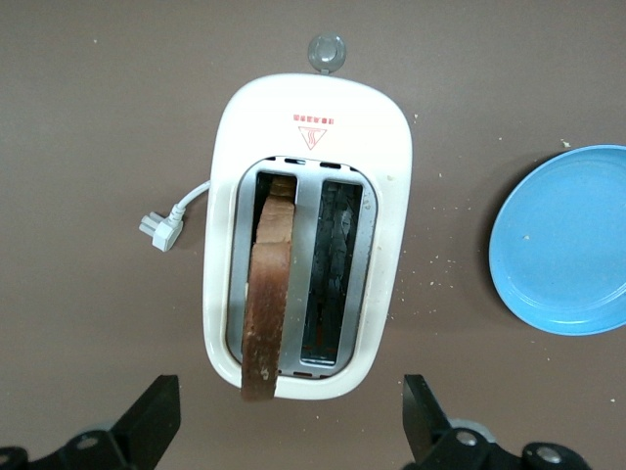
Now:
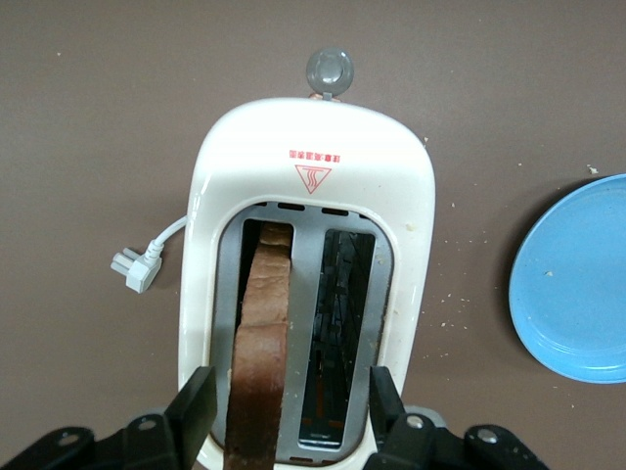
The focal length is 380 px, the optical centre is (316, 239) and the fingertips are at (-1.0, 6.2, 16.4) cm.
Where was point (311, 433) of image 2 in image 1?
[311, 355]
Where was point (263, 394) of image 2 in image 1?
[273, 286]
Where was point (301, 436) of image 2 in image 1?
[303, 356]
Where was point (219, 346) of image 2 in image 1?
[237, 276]
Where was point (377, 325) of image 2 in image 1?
[364, 260]
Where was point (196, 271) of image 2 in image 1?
[218, 213]
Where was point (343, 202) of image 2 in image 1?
[337, 157]
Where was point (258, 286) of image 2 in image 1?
[269, 219]
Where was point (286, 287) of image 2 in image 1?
[290, 221]
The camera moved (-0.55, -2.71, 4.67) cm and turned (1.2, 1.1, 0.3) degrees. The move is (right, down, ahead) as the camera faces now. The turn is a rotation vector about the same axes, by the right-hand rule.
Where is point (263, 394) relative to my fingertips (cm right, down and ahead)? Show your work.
In image 1: (273, 286)
Lens distortion: small
Without the rotation = (273, 286) rotated by (-1.2, -1.1, -0.3) degrees = (266, 294)
Parallax in y = 294 - 394 = -100 px
Pixels from centre = 294 - 239 = 55 px
Depth = (focal length * move down - pixels from centre * move ahead) / parallax = (380 * (-2.71) - 55 * 4.67) / (-100) = (-1029.8 - 256.85) / (-100) = -1286.65 / (-100) = 12.9 cm
Right of the camera = (x - centre x) * depth / focal length = (263 - 316) * 12.9 / 380 = -1.8 cm
Down from the camera = (y - centre y) * depth / focal length = (394 - 239) * 12.9 / 380 = 5.3 cm
Offset = (right, down, depth) - fingertips = (-1.8, 5.3, 12.9) - (-1.0, 6.2, 16.4) = (-0.8, -0.9, -3.5) cm
Between the fingers? maybe
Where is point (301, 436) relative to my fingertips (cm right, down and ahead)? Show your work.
In image 1: (303, 356)
Lens distortion: small
Without the rotation = (303, 356) rotated by (-1.2, -1.1, -0.3) degrees = (296, 365)
Parallax in y = 365 - 436 = -71 px
Pixels from centre = 365 - 239 = 126 px
Depth = (focal length * move down - pixels from centre * move ahead) / parallax = (380 * (-2.71) - 126 * 4.67) / (-71) = (-1029.8 - 588.42) / (-71) = -1618.22 / (-71) = 22.8 cm
Right of the camera = (x - centre x) * depth / focal length = (301 - 316) * 22.8 / 380 = -0.9 cm
Down from the camera = (y - centre y) * depth / focal length = (436 - 239) * 22.8 / 380 = 11.8 cm
Offset = (right, down, depth) - fingertips = (-0.9, 11.8, 22.8) - (-1.0, 6.2, 16.4) = (0.1, 5.6, 6.4) cm
Between the fingers? no
